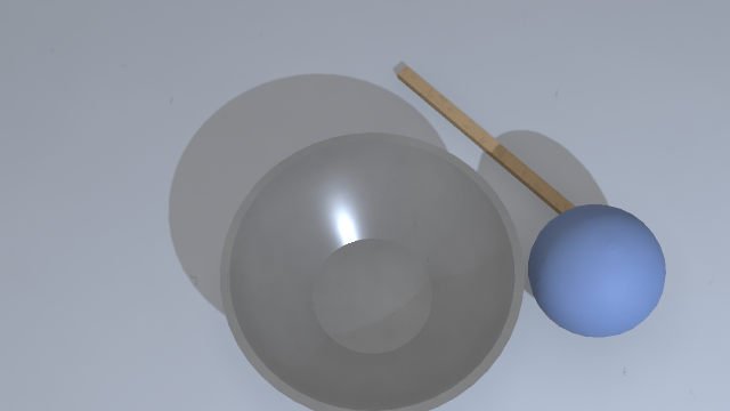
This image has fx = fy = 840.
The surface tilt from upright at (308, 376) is 39°.
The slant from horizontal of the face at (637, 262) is 23°.
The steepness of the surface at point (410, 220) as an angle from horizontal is 43°.
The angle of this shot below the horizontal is 66°.
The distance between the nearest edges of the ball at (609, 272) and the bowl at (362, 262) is 0.8 centimetres.
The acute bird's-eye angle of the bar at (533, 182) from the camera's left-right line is 45°.
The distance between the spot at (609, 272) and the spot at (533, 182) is 9.8 centimetres.
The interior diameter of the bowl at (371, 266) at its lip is 13.9 centimetres.
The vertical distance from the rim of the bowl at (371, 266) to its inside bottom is 4.5 centimetres.
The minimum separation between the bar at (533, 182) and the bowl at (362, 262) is 5.0 centimetres.
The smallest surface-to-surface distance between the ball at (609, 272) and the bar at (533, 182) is 1.7 centimetres.
